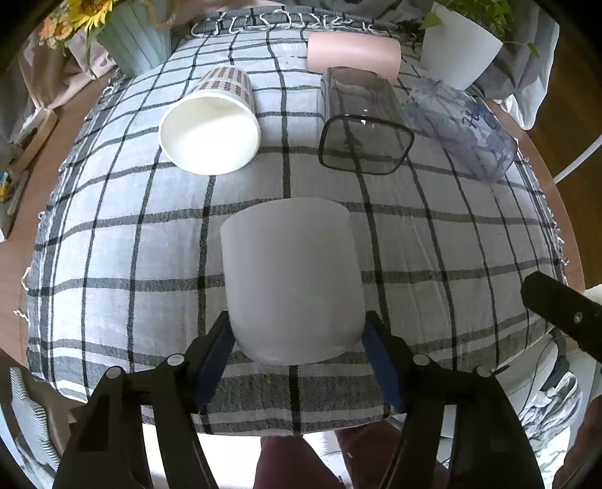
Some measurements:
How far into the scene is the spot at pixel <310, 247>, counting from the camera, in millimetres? approximately 89 millimetres
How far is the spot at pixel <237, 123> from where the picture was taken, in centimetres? approximately 13.3 centimetres
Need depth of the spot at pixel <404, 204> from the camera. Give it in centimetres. approximately 17.0 centimetres
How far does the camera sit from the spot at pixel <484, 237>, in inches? approximately 6.6 inches
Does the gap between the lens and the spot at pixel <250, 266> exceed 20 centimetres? nope
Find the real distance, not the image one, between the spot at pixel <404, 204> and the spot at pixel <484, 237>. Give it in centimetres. approximately 9.5 centimetres
